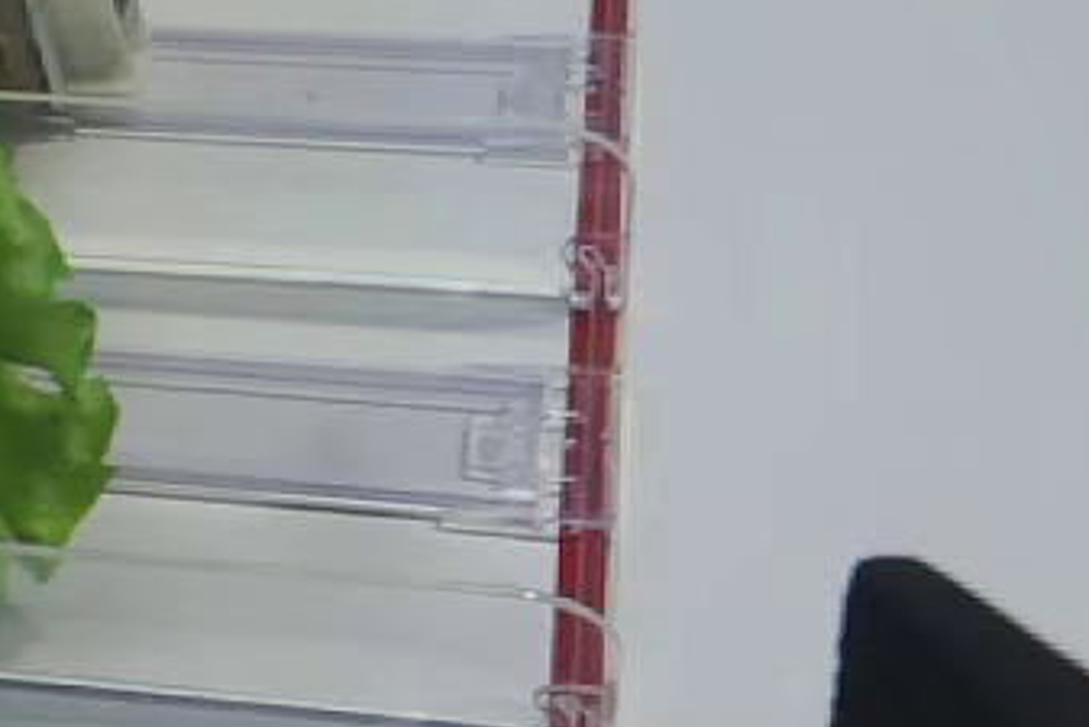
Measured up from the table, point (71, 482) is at forty-six millimetres.
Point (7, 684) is zero millimetres above the table.
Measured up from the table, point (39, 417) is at sixty millimetres.
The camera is two hundred ninety millimetres above the table.
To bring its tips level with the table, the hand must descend one hundred seventy-eight millimetres.
